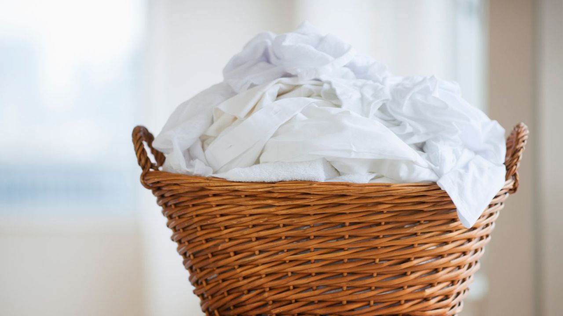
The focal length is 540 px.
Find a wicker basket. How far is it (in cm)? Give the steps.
Pixel: (321, 241)
Edge pixels: (169, 227), (482, 252)
Span in the image = √((482 - 169)² + (252 - 227)²) = 314 px
Actual span ≈ 47.0 cm
Depth = focal length · actual span / span in the image = 540 · 47.0 / 314 = 80.8 cm
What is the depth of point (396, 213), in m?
0.791
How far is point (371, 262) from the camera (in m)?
0.801
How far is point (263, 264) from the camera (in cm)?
82.7
